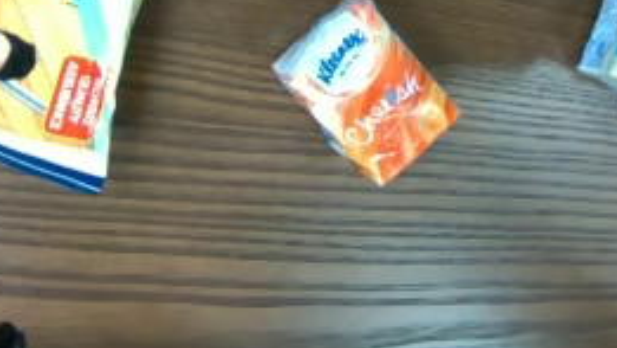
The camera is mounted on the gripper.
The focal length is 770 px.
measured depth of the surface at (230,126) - 35 centimetres
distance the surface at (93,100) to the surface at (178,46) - 6 centimetres
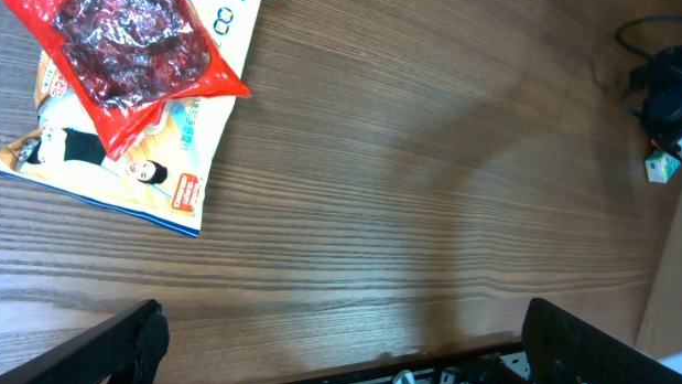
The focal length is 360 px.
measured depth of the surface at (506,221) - 50 centimetres
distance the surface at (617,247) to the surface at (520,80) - 42 centimetres
